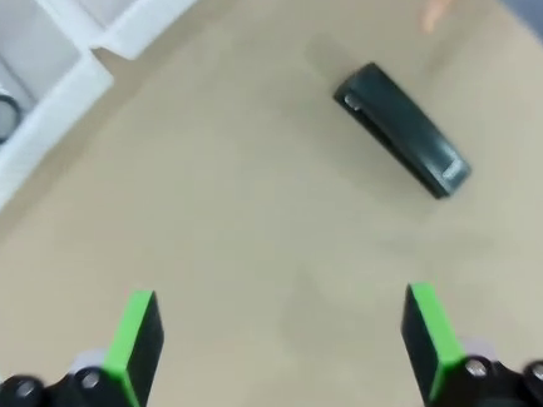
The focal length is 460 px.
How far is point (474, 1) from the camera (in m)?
0.36
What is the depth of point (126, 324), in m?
0.12
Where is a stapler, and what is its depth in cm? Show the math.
Pixel: (400, 129)
Endpoints: (349, 75), (460, 186)
Size in the image = √((460 − 349)² + (186 − 75)²) = 157 px
Real size ≈ 11.4 cm
Depth = focal length × real size ÷ size in the image = 460 × 11.4 ÷ 157 = 33.4 cm
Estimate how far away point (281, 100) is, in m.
0.36
